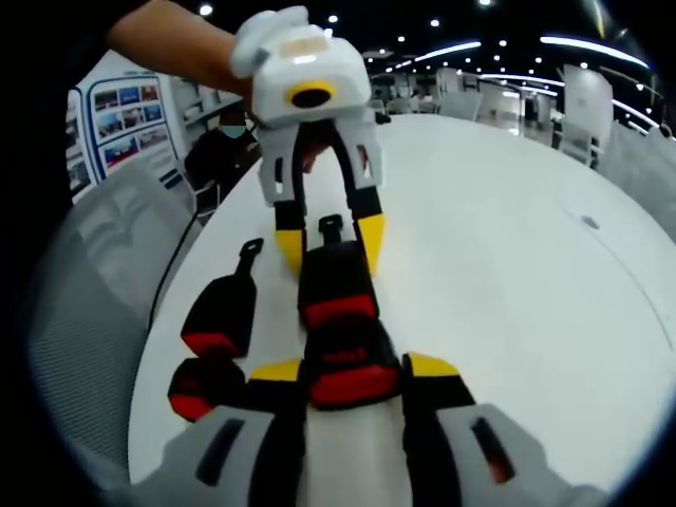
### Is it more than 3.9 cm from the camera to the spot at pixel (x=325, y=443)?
yes

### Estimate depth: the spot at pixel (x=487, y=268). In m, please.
0.167 m

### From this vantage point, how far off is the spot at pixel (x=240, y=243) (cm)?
26.3 cm

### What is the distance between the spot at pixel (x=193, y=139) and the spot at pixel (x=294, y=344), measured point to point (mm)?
2555 mm

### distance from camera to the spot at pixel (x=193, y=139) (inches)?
66.4 in

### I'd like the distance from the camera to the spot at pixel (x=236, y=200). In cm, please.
40.3 cm

